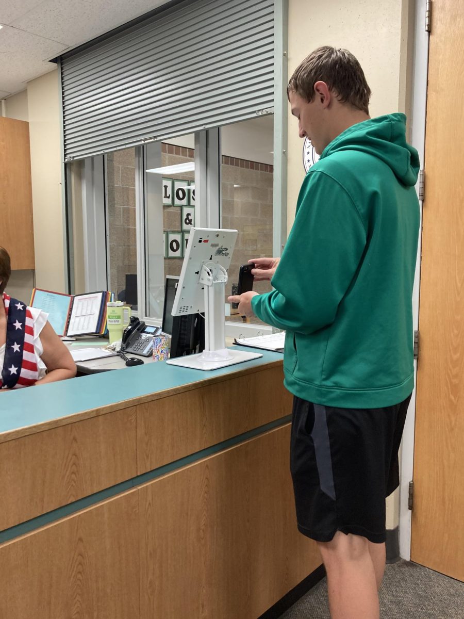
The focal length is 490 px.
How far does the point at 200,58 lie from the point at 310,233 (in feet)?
7.07

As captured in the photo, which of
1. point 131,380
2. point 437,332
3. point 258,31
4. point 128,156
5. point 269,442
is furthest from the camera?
point 128,156

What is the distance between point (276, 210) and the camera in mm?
2488

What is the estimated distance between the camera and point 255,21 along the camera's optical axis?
8.28 feet

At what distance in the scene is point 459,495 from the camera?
2041mm

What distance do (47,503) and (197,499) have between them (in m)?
0.49

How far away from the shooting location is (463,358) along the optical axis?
2002mm

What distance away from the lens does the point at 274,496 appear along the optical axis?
1731 mm

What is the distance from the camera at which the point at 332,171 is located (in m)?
1.08

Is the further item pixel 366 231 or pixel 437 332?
pixel 437 332

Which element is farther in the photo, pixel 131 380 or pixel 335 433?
pixel 131 380

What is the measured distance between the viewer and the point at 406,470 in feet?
7.19

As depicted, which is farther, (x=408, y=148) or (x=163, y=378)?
(x=163, y=378)

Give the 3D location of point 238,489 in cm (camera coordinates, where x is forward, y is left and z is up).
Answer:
(158, -2, -58)

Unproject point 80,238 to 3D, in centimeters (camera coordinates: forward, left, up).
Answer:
(398, 122, 57)

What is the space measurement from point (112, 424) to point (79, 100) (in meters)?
3.16

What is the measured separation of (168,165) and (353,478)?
3.09 metres

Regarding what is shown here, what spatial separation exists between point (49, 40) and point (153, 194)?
122cm

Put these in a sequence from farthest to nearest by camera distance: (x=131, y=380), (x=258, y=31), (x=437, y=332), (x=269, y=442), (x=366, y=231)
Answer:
(x=258, y=31), (x=437, y=332), (x=269, y=442), (x=131, y=380), (x=366, y=231)

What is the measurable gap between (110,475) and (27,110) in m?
4.05

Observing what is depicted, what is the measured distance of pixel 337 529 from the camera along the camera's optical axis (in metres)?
1.17

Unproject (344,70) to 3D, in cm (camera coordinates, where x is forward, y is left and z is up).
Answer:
(118, -27, 57)

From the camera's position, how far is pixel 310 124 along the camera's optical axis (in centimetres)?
125
